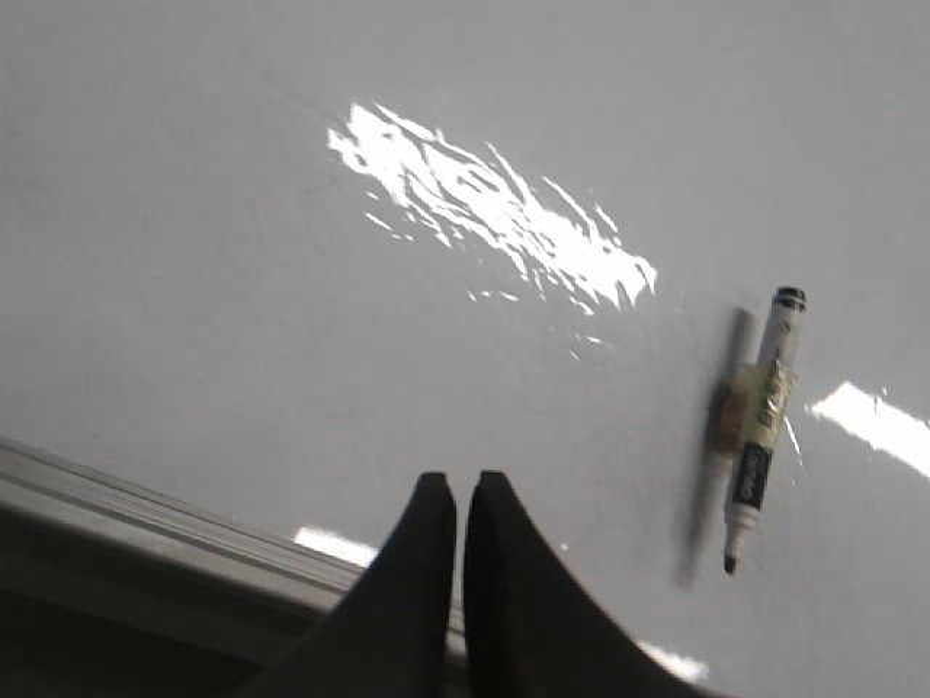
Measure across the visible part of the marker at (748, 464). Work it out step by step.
Real size: about 13.1 cm
Edges: (723, 564), (793, 288)
Size in the image = sqrt((793 - 723)^2 + (564 - 288)^2) = 285 px
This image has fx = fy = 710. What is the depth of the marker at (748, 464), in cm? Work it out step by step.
Depth = focal length * real size / size in the image = 710 * 13.1 / 285 = 32.6 cm
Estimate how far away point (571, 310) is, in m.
0.318
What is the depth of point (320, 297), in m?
0.268
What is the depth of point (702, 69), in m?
0.373
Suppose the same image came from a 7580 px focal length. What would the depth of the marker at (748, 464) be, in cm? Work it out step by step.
Depth = focal length * real size / size in the image = 7580 * 13.1 / 285 = 348.4 cm
